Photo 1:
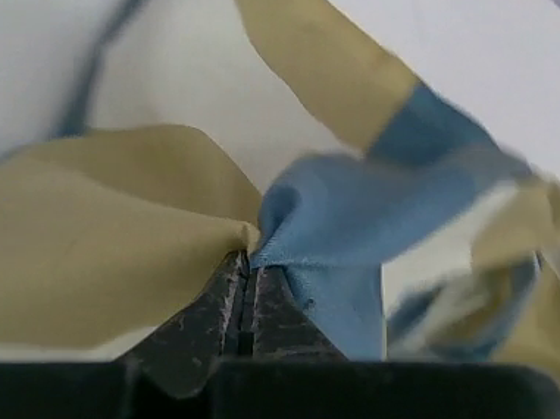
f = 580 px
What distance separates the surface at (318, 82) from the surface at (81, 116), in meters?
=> Close to 0.180m.
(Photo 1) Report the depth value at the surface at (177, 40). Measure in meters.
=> Around 0.412m.
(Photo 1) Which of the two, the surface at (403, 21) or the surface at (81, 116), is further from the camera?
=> The surface at (403, 21) is deeper.
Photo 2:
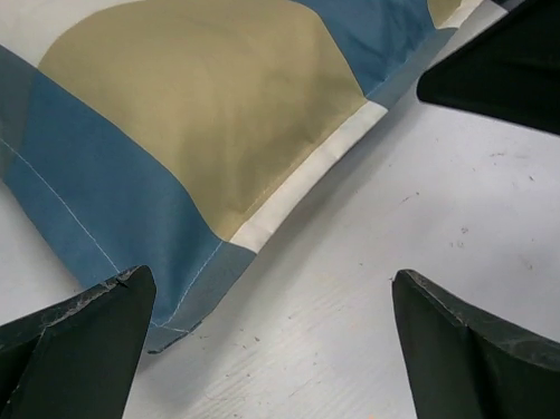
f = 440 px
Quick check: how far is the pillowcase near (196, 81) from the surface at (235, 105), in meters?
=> Straight line: 0.028m.
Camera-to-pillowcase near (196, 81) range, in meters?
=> I'd estimate 0.281m.
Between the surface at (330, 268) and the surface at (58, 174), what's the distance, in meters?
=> Around 0.189m.
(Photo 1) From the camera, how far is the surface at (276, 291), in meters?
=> The camera is 0.115m from the surface at (276, 291).
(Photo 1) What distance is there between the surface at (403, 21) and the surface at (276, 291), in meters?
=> ~0.433m
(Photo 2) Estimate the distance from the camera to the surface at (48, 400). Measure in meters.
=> The surface at (48, 400) sits about 0.087m away.
